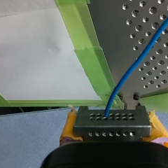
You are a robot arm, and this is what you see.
> What's the camera's distance to the point at 112,73, in centimetres? No need to be exact.
approx. 34 centimetres
> Which sits further from the lens, the point at 94,102 or the point at 131,96?
the point at 94,102
> How far from the camera would you say the point at 146,63 is, in centimetres? No need to be exact.
approx. 30 centimetres
